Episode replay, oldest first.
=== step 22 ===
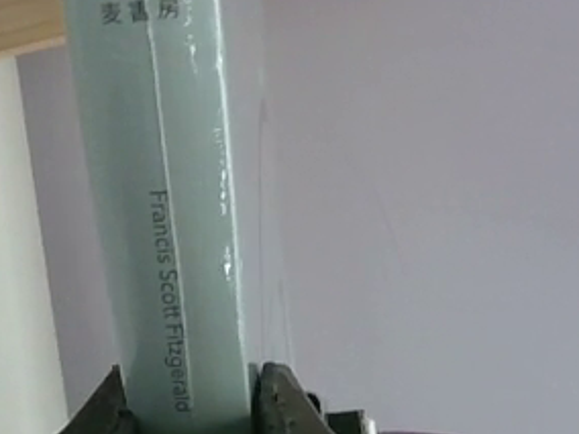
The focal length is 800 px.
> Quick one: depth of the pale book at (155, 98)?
The camera is 96 millimeters from the pale book at (155, 98).
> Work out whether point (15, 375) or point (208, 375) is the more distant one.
Point (15, 375) is farther.
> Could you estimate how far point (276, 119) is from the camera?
The camera is 732 millimeters from point (276, 119).
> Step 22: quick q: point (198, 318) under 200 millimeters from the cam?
Yes.
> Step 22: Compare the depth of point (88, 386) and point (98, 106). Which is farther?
Point (88, 386) is the farther one.
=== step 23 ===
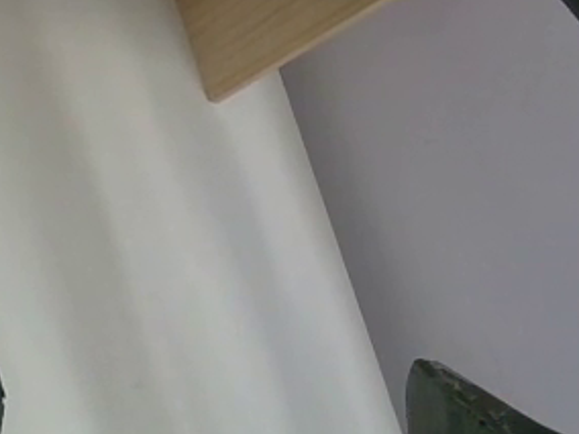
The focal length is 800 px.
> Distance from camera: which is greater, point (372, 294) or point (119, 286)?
My answer is point (372, 294).
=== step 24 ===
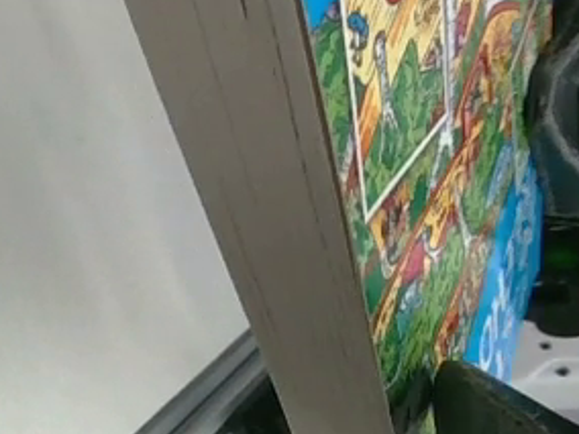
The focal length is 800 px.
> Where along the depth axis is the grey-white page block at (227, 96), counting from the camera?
Approximately 97 millimeters.
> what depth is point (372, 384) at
Its depth is about 125 millimeters.
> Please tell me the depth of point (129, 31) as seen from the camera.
It's roughly 548 millimeters from the lens.
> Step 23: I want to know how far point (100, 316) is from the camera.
The camera is 556 millimeters from point (100, 316).
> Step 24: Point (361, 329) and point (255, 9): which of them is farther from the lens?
Point (361, 329) lies farther out.
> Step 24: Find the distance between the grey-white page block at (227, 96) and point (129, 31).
I get 475 millimeters.
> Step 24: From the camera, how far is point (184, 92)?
Maybe 100 millimeters.
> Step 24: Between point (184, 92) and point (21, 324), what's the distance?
~339 millimeters
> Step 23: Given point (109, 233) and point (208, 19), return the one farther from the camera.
I'd go with point (208, 19).
